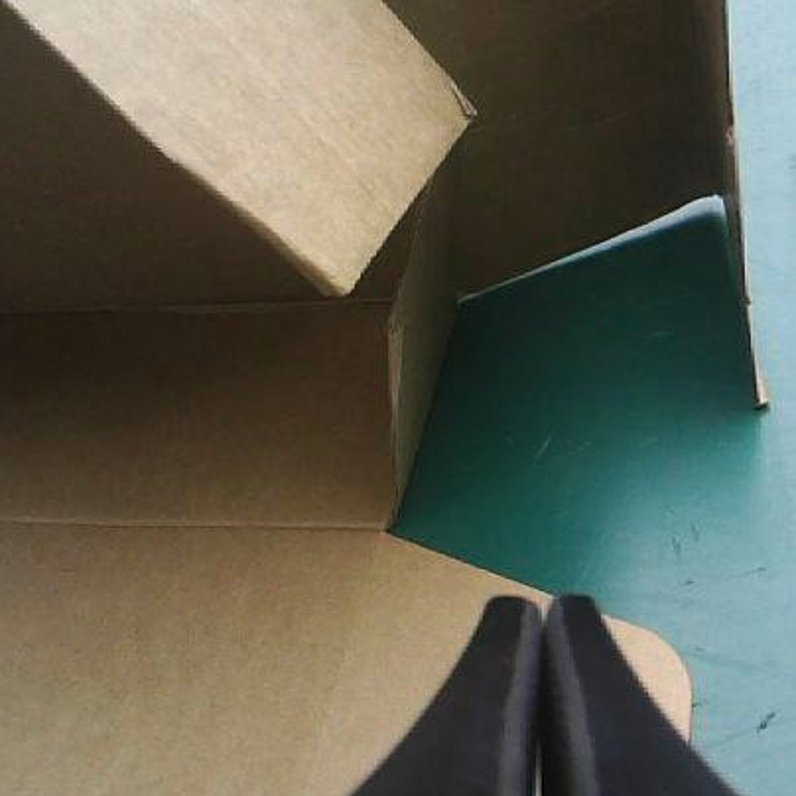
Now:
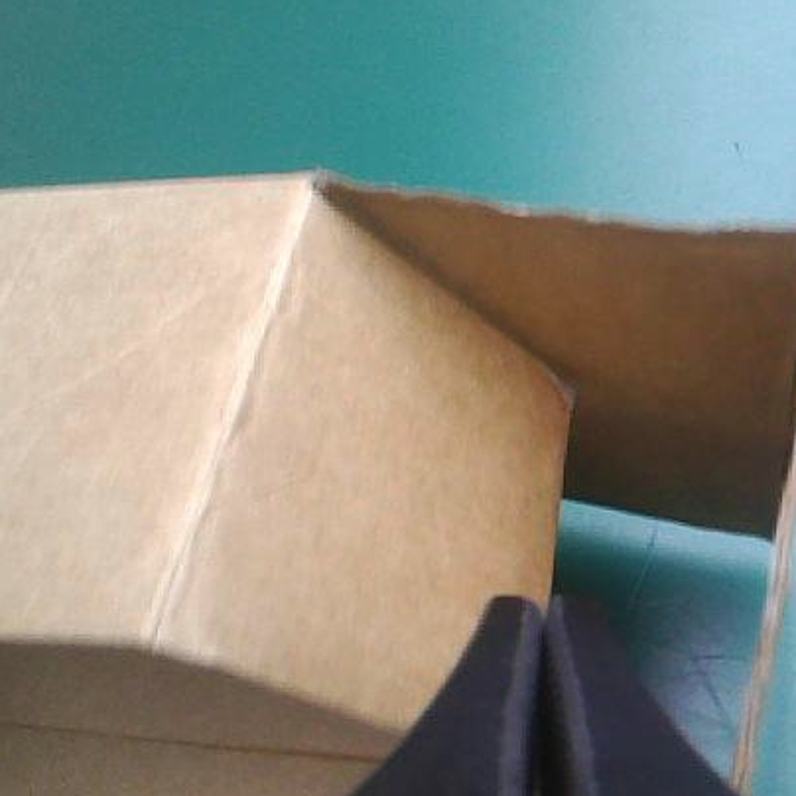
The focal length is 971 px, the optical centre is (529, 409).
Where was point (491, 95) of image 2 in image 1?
out of view
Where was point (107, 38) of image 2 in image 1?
out of view
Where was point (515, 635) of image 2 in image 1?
on the gripper
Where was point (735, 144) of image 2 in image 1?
out of view
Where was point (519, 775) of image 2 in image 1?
on the gripper
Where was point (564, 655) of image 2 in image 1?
on the gripper
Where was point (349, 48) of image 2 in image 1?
out of view
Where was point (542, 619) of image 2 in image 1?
on the gripper
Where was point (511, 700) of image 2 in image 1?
on the gripper
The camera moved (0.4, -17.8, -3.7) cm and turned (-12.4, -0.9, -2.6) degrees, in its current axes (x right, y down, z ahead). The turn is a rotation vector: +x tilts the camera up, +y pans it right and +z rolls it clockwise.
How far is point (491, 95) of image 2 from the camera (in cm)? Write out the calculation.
In image 1: out of view, so can't triangulate
Depth by eye ≈ 47.8 cm
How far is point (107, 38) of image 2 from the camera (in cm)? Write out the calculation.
In image 1: out of view, so can't triangulate
Depth by eye ≈ 55.3 cm
